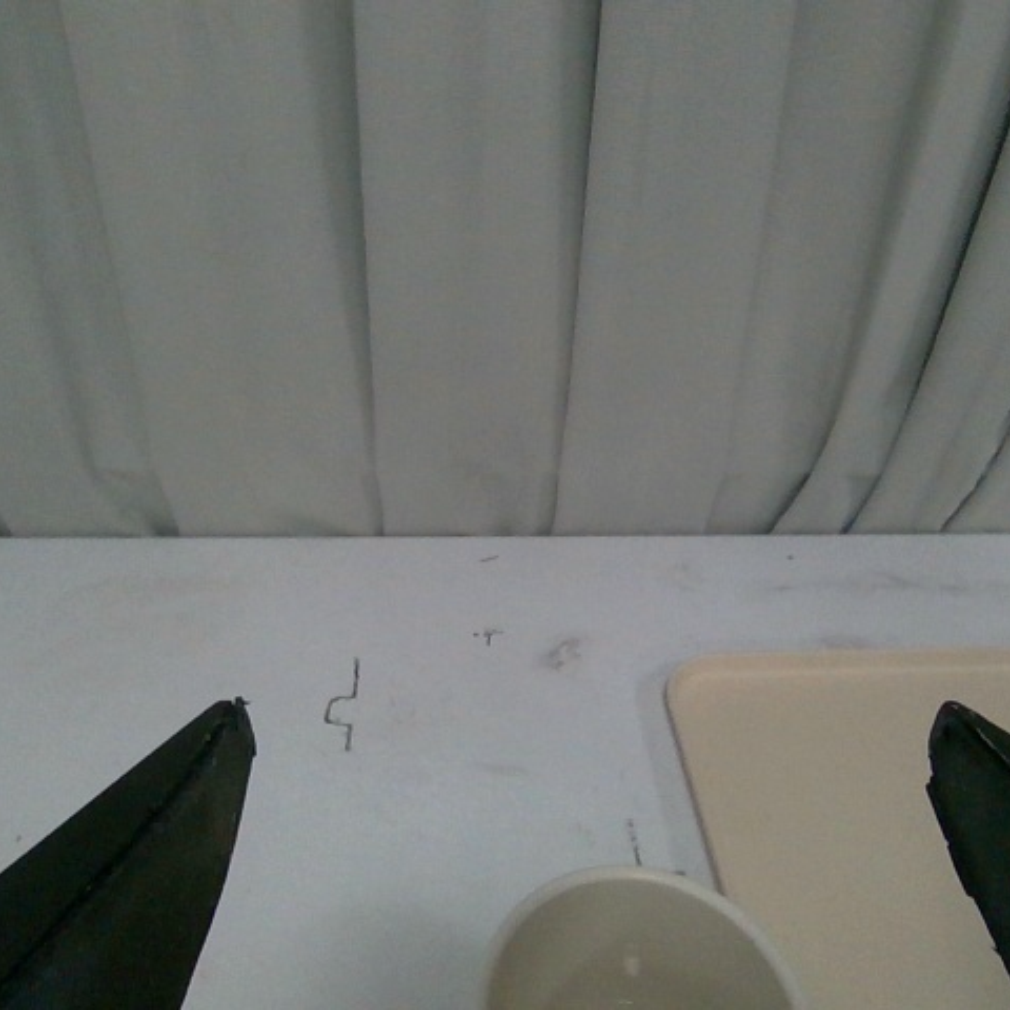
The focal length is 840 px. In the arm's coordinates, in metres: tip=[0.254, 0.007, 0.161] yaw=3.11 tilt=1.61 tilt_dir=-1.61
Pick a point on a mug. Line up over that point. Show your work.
Mug: pixel (609, 937)
Going straight down, the gripper lands: below the picture
Error right in the picture ≈ 0.036 m
Error up in the picture ≈ 0.103 m
Picture right, in the arm's axes = (cos(yaw), sin(yaw)) = (cos(3.11), sin(3.11)) = (-1.000, 0.032)
Picture up, in the arm's axes = (-sin(yaw), cos(yaw)) = (-0.032, -1.000)
Move = error right * picture right + error up * picture up = 0.036 * (-1.000, 0.032) + 0.103 * (-0.032, -1.000) = (-0.039, -0.102) m
Target = tip + move = (0.254, 0.007) + (-0.039, -0.102) = (0.215, -0.095) m
Length of the move = sqrt((-0.039)^2 + (-0.102)^2) = 0.109 m
Already lined up (within 0.02 m)? 0.109 >= 0.02, so no
